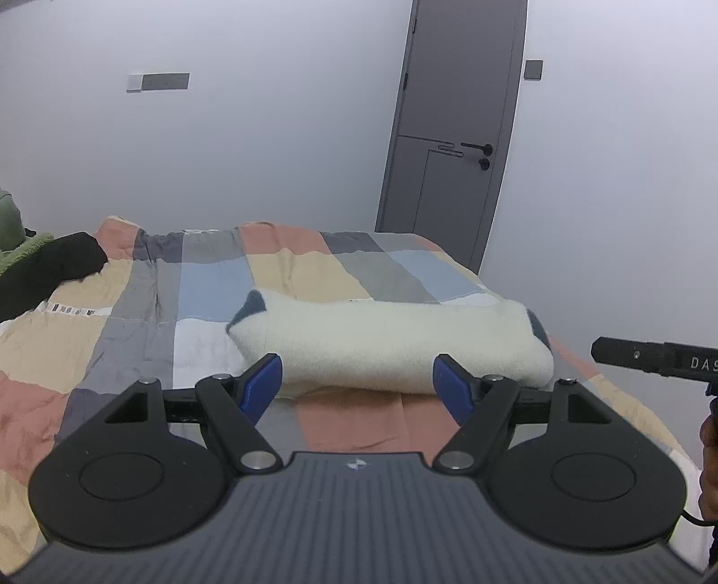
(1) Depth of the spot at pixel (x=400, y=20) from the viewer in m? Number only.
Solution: 1.55
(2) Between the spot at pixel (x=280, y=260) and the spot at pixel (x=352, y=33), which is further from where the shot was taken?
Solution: spot at pixel (x=352, y=33)
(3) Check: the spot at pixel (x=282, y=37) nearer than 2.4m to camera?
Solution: Yes
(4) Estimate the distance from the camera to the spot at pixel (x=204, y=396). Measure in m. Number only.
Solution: 0.09
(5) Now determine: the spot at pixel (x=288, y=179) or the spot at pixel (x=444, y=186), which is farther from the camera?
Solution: spot at pixel (x=288, y=179)
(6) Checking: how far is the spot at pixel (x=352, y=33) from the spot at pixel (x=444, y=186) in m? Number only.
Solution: 1.06
